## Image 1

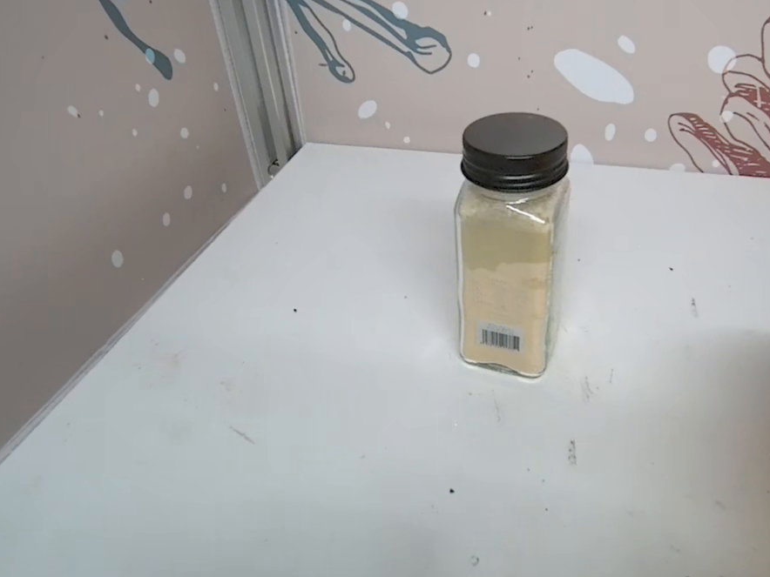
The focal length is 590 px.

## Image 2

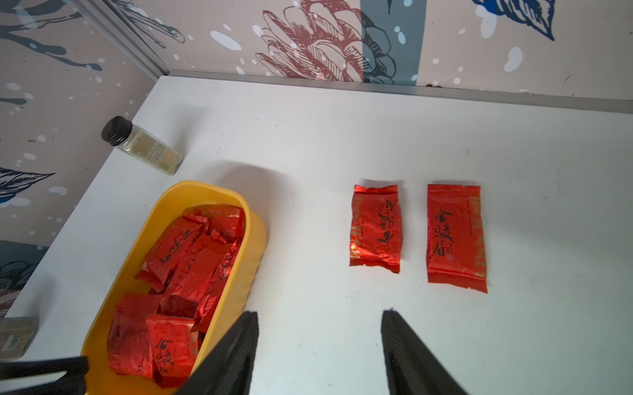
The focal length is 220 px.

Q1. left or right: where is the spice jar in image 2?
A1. Left.

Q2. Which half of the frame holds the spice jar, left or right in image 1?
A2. Right.

